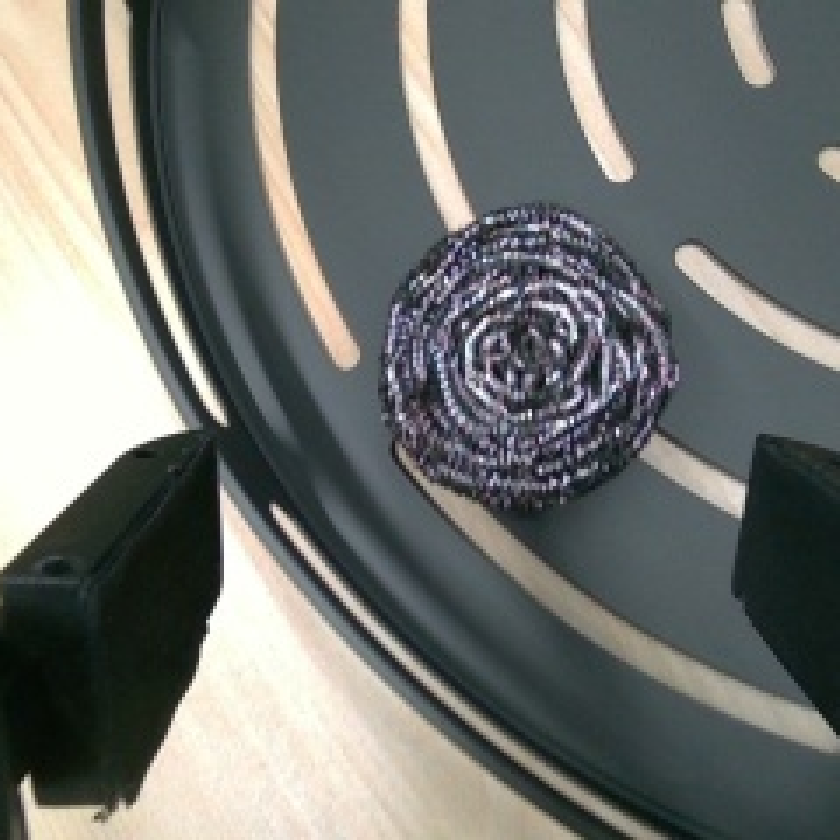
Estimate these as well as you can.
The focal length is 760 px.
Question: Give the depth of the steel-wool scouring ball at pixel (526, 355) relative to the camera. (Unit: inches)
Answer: 6

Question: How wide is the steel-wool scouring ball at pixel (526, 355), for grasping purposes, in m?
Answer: 0.06

